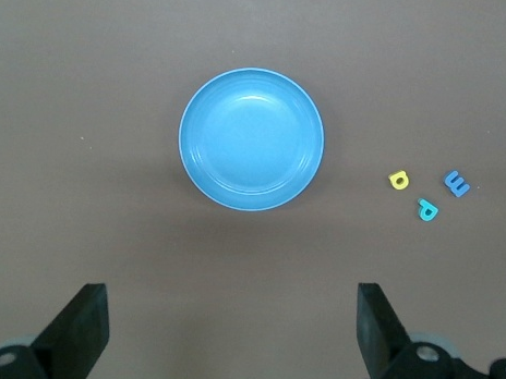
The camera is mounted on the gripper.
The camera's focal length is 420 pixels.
### Tell me how much farther the gripper must advance to line up with the blue plate near 251,125.
A. 1.313 meters
B. 0.251 meters
C. 0.757 meters
D. 0.436 meters
D

### If the jaws kept going straight ahead, would they pass within 0.02 meters of the blue plate near 251,125?
A. Yes
B. No
B

